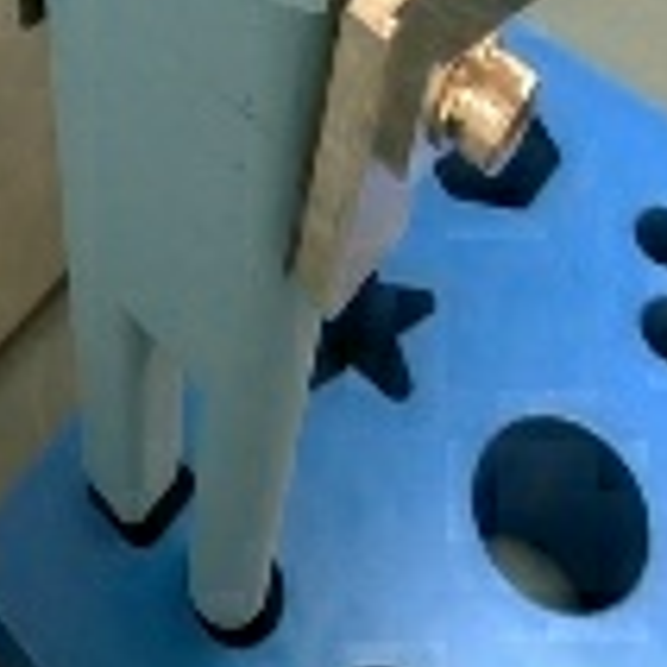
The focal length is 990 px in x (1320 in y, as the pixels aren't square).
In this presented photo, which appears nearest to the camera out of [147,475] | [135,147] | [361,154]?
[361,154]

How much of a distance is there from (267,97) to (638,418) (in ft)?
0.59

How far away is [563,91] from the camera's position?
1.103 feet

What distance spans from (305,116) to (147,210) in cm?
4.1

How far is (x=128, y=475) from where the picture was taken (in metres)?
0.22

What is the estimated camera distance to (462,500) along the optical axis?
261 mm

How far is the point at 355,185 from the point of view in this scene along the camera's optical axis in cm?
12.7

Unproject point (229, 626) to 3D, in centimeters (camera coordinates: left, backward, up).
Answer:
(2.4, -22.9, -5.1)

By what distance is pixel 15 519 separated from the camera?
0.801 feet

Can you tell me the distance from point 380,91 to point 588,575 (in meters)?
0.20

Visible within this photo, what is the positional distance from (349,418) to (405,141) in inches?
5.88

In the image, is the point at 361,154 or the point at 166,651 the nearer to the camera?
the point at 361,154

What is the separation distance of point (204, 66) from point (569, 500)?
0.622ft

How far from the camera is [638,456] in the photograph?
0.27 metres

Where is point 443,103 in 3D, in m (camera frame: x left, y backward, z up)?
(-0.013, -0.124, 0.021)

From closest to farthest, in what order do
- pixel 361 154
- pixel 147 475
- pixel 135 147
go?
pixel 361 154 < pixel 135 147 < pixel 147 475

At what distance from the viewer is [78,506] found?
247 mm

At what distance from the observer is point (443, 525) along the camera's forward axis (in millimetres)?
257

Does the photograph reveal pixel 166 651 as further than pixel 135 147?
Yes

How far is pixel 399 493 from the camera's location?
26.0 cm

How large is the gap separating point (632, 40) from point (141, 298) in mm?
307

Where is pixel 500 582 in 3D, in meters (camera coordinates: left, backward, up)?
(-0.039, -0.252, -0.045)
